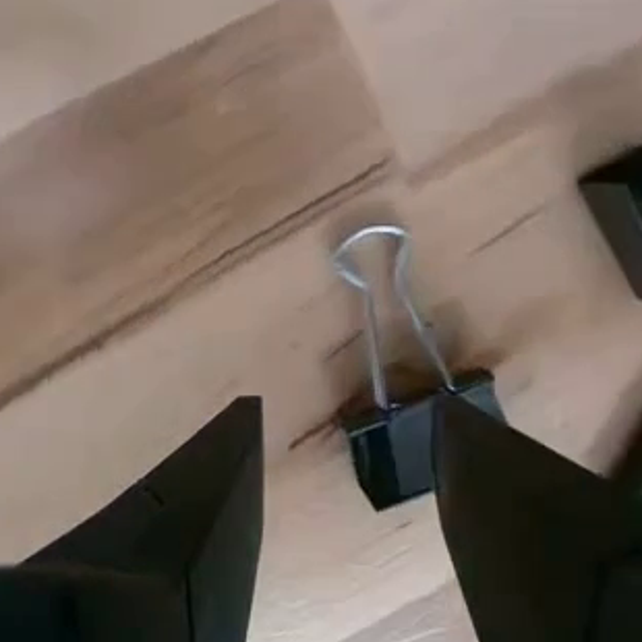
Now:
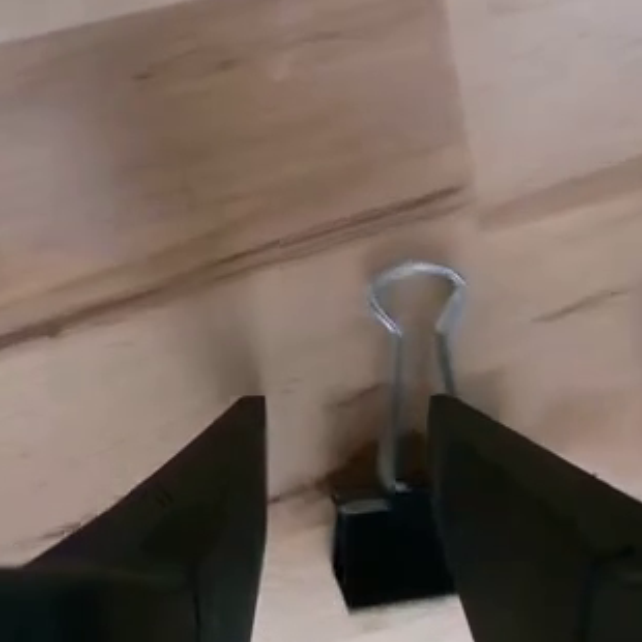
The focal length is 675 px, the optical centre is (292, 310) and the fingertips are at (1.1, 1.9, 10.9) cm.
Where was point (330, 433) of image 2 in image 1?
[330, 379]
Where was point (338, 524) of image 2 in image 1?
[354, 447]
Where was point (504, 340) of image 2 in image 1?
[452, 273]
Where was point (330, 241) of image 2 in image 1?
[294, 225]
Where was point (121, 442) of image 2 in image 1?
[168, 421]
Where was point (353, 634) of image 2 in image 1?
[387, 533]
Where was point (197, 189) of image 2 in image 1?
[187, 209]
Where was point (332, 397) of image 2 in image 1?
[325, 350]
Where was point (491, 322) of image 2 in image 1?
[438, 260]
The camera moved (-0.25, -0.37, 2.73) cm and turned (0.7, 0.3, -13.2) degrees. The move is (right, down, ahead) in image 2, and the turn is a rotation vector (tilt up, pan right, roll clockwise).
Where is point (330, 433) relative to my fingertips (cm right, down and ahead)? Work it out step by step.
Match in image 1: (330, 379)
Lens distortion: small
Without the rotation = (330, 379) rotated by (-0.7, -0.3, 13.2) degrees = (309, 394)
Disparity in y = 394 − 433 = -39 px
Pixels from centre = 394 − 310 = 84 px
Depth = (focal length × move down − pixels from centre × move ahead) / disparity = (675 × (-0.37) − 84 × 2.73) / (-39) = (-249.75 − 229.32) / (-39) = -479.07 / (-39) = 12.3 cm
Right of the camera = (x − centre x) × depth / focal length = (330 − 292) × 12.3 / 675 = 0.7 cm
Down from the camera = (y − centre y) × depth / focal length = (433 − 310) × 12.3 / 675 = 2.2 cm
From the fingertips = (right, down, depth) − fingertips = (0.7, 2.2, 12.3) − (1.1, 1.9, 10.9) = (-0.4, 0.3, 1.4) cm
Would the fingertips close on that exact spot? maybe
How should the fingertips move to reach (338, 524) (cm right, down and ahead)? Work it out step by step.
Match in image 1: (354, 447)
Lens distortion: small
Without the rotation = (354, 447) rotated by (-0.7, -0.3, 13.2) degrees = (317, 466)
Disparity in y = 466 − 524 = -58 px
Pixels from centre = 466 − 310 = 156 px
Depth = (focal length × move down − pixels from centre × move ahead) / disparity = (675 × (-0.37) − 156 × 2.73) / (-58) = (-249.75 − 425.88) / (-58) = -675.63 / (-58) = 11.6 cm
Right of the camera = (x − centre x) × depth / focal length = (338 − 292) × 11.6 / 675 = 0.8 cm
Down from the camera = (y − centre y) × depth / focal length = (524 − 310) × 11.6 / 675 = 3.7 cm
From the fingertips = (right, down, depth) − fingertips = (0.8, 3.7, 11.6) − (1.1, 1.9, 10.9) = (-0.3, 1.8, 0.7) cm
Would the fingertips close on that exact spot? no
